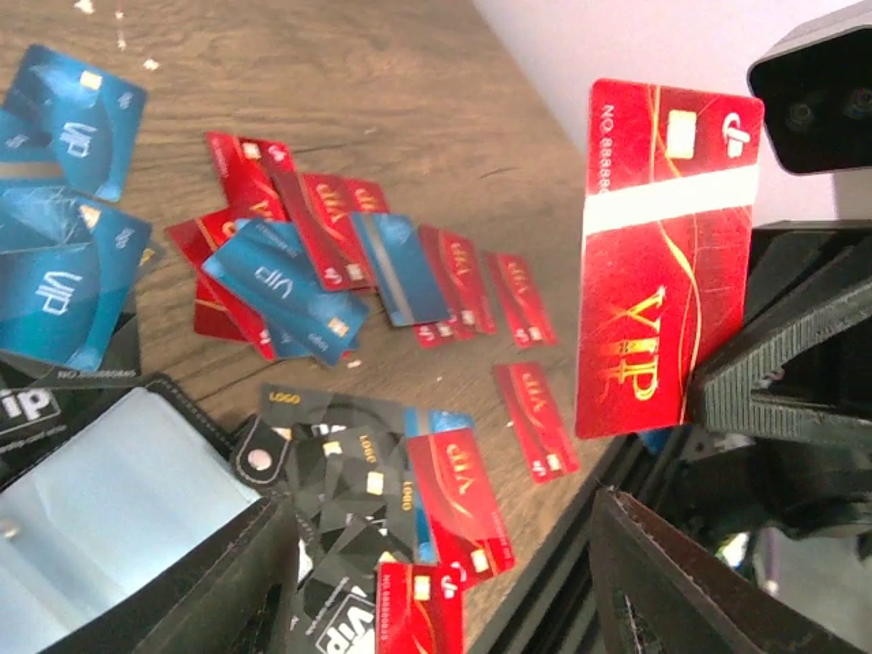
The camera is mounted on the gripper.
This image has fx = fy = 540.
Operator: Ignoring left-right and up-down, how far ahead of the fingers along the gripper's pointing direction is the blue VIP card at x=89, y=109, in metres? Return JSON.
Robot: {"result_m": 0.223}
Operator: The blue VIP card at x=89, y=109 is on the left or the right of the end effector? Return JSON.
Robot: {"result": "left"}
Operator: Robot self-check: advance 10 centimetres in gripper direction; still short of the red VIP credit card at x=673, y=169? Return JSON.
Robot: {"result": false}
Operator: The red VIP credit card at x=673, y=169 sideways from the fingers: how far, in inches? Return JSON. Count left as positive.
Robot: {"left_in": -2.2}
